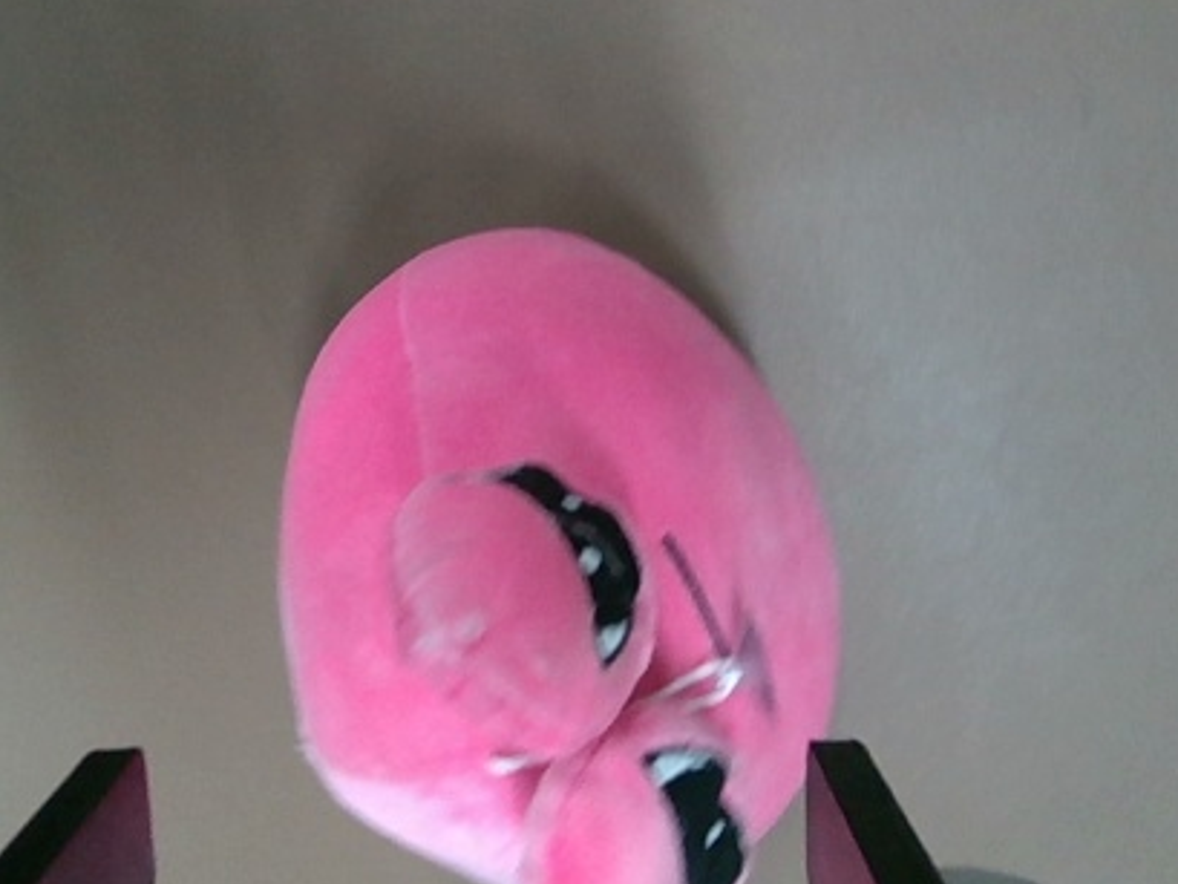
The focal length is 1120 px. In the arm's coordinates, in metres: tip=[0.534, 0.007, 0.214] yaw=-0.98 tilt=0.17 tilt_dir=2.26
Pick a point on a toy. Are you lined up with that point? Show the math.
Toy: pixel (563, 597)
Going straight down, the gripper lands at: (509, 701)
Error right in the image ~ 0.007 m
Error up in the image ~ 0.014 m
Image right, in the arm's axes = (cos(yaw), sin(yaw)) = (cos(-0.98), sin(-0.98)) = (0.557, -0.830)
Image up, in the arm's axes = (-sin(yaw), cos(yaw)) = (0.830, 0.557)
Move = error right * image right + error up * image up = 0.007 * (0.557, -0.830) + 0.014 * (0.830, 0.557) = (0.016, 0.002) m
Target = tip + move = (0.534, 0.007) + (0.016, 0.002) = (0.550, 0.009) m
Length of the move = sqrt(0.016**2 + 0.002**2) = 0.016 m
Lined up (within 0.02 m)? 0.016 < 0.02, so yes
